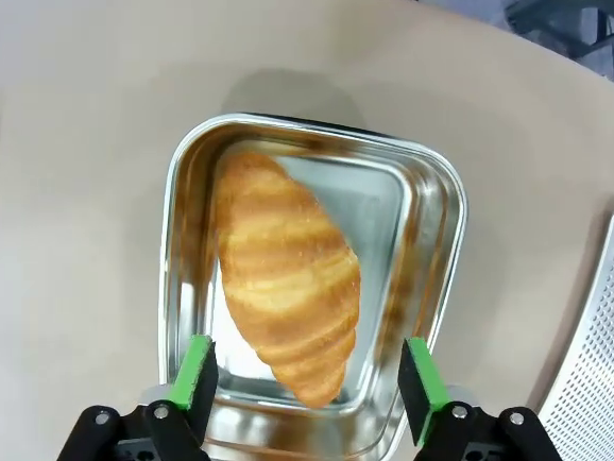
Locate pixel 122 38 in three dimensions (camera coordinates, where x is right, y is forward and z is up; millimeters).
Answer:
(-106, 185, 110)

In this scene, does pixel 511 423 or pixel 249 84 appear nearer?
pixel 511 423

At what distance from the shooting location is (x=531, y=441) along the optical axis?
7.3 centimetres

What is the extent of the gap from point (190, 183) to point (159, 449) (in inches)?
4.61

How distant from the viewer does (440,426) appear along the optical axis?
8.3 centimetres

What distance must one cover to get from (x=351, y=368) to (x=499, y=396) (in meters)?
0.124

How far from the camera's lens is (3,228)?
21.2 cm

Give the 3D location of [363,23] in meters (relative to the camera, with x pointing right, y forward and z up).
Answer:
(0.030, 0.184, 0.111)

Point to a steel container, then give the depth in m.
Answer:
(436, 219), 0.177 m

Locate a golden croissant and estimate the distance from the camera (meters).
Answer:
(286, 274), 0.170 meters

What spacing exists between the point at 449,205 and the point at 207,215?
0.395ft

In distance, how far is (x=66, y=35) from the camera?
0.182 m

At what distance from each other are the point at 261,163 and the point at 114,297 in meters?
0.133

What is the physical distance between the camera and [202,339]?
0.126m

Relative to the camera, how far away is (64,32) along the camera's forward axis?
7.15 inches

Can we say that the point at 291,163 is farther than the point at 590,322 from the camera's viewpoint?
No

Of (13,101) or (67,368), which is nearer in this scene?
(13,101)

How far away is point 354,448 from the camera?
0.205m

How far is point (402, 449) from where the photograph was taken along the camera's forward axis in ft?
0.838
